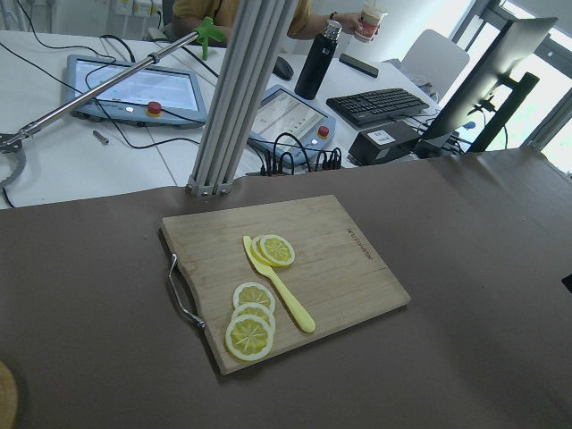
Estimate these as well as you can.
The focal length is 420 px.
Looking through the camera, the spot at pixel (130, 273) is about 53.1 centimetres away.
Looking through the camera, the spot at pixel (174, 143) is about 91.4 centimetres away.
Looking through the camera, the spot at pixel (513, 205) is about 104.2 centimetres away.
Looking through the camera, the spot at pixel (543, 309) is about 78.4 centimetres away.
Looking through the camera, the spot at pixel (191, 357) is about 48.4 centimetres away.
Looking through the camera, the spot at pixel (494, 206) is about 100.4 centimetres away.
